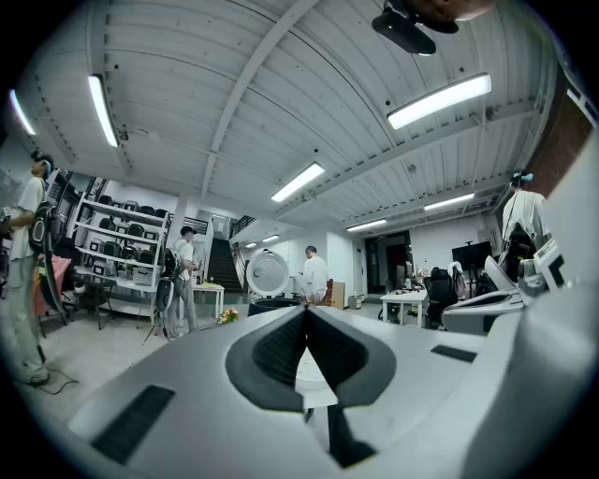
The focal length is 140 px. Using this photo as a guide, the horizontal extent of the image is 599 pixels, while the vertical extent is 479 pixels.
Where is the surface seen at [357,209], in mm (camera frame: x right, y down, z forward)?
(1516, -796, 3704)

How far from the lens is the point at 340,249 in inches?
172.62

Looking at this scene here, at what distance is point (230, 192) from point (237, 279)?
137.60 inches

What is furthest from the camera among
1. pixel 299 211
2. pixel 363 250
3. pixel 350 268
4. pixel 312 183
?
pixel 363 250

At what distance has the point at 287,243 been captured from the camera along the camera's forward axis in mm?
5272

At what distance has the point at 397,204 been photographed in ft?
10.793

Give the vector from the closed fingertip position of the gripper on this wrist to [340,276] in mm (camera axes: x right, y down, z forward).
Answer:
(1128, 1126, 4037)

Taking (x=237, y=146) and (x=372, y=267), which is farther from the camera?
(x=372, y=267)

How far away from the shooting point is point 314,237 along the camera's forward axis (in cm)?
441.1

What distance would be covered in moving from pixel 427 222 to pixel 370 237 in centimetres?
205.2

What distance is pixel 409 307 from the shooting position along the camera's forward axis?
322.7cm

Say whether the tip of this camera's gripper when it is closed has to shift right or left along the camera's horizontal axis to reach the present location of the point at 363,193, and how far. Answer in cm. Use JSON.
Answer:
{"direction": "right", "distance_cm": 135.7}

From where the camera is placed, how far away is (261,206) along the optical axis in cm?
372.1

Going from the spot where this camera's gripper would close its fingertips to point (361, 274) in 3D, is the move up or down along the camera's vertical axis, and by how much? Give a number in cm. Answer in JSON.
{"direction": "down", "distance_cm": 132.1}

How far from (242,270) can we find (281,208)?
3.080 metres

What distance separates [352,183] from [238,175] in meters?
2.283

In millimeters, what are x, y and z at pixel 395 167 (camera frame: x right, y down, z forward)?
(1655, -1257, 2112)

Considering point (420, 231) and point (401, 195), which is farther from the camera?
point (420, 231)

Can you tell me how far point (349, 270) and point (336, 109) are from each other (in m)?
4.274

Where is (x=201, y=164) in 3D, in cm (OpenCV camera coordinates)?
(-185.4, -135.4, 208.6)

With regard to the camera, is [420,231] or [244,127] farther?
[420,231]

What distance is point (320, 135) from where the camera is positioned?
5.473ft

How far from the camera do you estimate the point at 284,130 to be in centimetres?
161.8

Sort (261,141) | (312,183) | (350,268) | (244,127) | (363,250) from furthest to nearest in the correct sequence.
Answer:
(363,250) > (350,268) > (312,183) > (261,141) > (244,127)

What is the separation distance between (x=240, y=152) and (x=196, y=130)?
74.3 centimetres

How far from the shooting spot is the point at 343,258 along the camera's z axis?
4.424 metres

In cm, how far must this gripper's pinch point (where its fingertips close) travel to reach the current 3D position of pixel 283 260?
77.6
